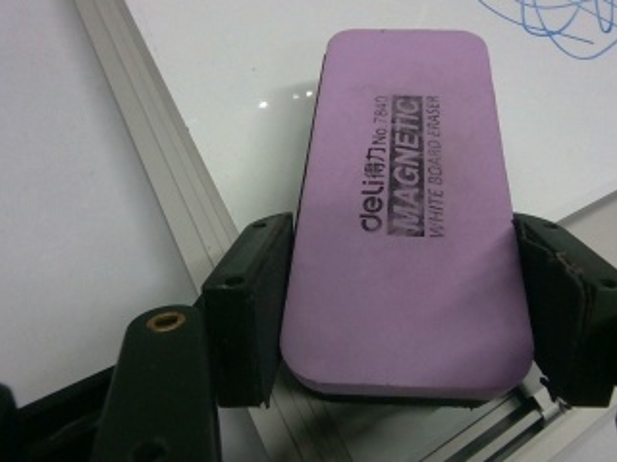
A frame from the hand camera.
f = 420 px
Q1. How wide should I open the fingers to get around the purple eraser? Reply in plain English.
A1. To fit around the purple eraser, the fingers should spread 1.8 inches.

Q2. When you look at this photo, can you tell me which of the two, the blue scribble or the purple eraser, is positioned farther away from the camera that took it? Reply in plain English.
A2. In terms of distance to the camera, between the blue scribble and the purple eraser the larger belongs to the blue scribble.

